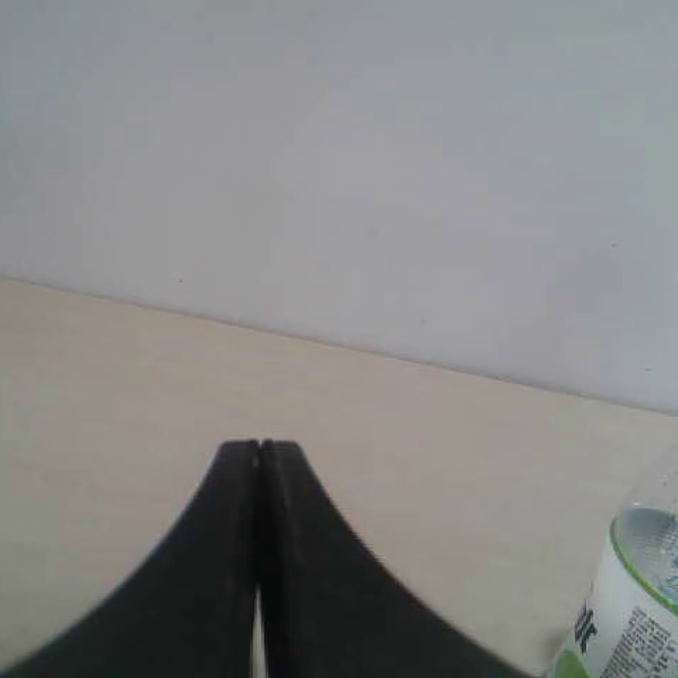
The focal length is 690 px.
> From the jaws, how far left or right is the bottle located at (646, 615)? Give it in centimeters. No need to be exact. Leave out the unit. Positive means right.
+14
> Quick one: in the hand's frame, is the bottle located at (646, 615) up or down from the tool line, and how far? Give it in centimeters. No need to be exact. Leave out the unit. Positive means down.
+12
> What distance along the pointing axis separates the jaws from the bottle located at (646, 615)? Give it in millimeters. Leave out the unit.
96
